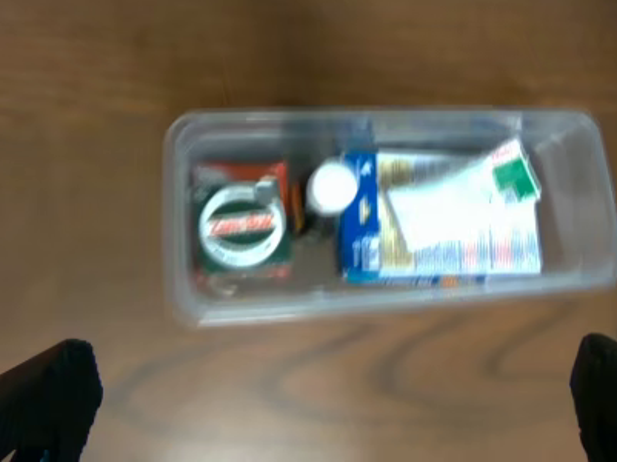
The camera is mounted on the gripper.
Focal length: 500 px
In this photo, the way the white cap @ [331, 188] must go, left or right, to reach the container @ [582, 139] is right.
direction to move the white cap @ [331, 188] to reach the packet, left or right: right
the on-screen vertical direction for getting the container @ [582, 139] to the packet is down
